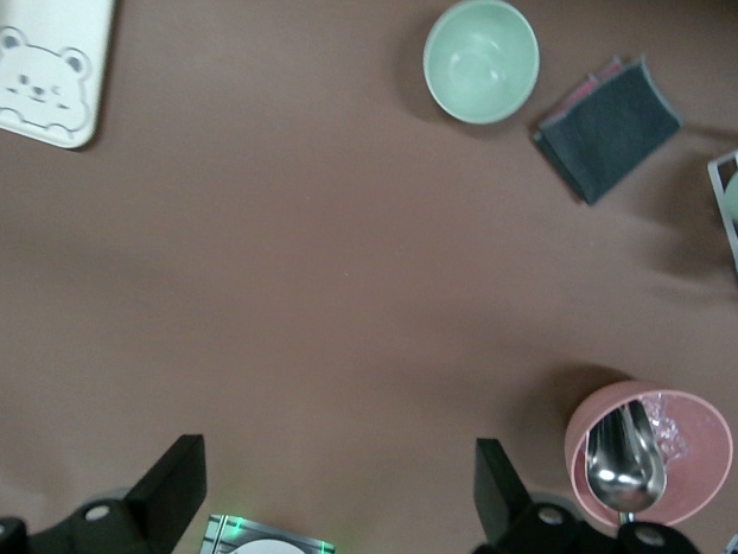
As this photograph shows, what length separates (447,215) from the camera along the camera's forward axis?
1.864 ft

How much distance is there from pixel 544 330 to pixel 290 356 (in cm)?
33.9

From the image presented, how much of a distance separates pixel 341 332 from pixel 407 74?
327mm

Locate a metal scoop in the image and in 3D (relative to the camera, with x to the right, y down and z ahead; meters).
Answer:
[624,458], at (0.323, 0.229, 0.568)

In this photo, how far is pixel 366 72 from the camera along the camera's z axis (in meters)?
0.530

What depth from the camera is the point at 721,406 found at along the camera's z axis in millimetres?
630

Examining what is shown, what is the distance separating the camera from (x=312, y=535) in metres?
0.682

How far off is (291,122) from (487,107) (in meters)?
0.226

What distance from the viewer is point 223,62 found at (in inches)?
20.77

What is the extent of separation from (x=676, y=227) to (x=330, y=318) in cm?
45.5

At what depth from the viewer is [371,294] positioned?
0.593 meters

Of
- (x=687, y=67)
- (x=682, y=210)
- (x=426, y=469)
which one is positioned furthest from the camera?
(x=426, y=469)

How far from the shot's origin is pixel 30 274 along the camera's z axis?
58.8 cm

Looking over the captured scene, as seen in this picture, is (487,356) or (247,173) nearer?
(247,173)

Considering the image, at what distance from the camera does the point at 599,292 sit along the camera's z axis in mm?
591

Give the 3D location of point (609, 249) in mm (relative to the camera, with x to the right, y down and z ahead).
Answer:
(306, -35, 578)

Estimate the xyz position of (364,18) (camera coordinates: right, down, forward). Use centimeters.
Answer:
(-0.5, -29.1, 51.6)

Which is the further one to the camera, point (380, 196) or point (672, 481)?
point (672, 481)
